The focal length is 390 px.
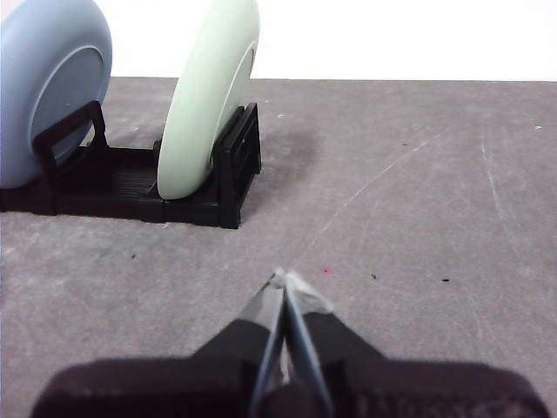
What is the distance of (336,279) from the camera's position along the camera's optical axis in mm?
300

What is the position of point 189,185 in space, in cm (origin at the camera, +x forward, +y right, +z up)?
(32.8, -8.0, 1.9)

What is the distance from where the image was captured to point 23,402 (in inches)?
8.71

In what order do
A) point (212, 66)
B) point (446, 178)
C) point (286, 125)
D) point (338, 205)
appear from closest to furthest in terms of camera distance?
point (212, 66) → point (338, 205) → point (446, 178) → point (286, 125)

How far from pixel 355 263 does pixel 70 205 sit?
0.27 m

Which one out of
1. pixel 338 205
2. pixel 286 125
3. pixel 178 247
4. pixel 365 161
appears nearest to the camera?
pixel 178 247

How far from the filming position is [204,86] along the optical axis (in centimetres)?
27.0

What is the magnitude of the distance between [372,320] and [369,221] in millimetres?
115

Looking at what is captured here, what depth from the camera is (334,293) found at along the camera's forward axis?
0.29 meters

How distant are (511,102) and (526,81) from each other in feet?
0.45

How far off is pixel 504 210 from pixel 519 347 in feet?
0.53

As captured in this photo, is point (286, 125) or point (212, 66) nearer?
point (212, 66)

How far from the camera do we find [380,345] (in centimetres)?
25.1

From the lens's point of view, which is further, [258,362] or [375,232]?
[375,232]

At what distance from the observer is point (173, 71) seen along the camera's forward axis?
0.76 metres

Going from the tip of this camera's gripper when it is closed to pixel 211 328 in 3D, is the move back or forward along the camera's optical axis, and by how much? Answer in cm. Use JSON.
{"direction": "forward", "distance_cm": 13.1}

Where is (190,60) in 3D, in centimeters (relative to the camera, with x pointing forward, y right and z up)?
(26.2, -6.3, 9.8)

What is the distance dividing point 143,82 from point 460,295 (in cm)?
67.3

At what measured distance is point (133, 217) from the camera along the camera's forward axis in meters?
0.37

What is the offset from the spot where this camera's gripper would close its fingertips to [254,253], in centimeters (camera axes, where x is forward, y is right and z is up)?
(19.3, -2.6, -1.3)

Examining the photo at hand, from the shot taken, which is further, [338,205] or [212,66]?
[338,205]

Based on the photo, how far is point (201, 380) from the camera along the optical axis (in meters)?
0.05

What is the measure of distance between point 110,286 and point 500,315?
28.1 centimetres

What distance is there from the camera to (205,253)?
0.33 meters

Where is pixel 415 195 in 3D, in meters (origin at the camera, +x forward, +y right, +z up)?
(0.396, 0.131, 0.013)

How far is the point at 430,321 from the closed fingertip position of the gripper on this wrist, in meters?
0.17

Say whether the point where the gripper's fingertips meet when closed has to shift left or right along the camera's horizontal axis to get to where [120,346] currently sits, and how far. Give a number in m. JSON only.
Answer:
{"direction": "left", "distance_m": 0.106}
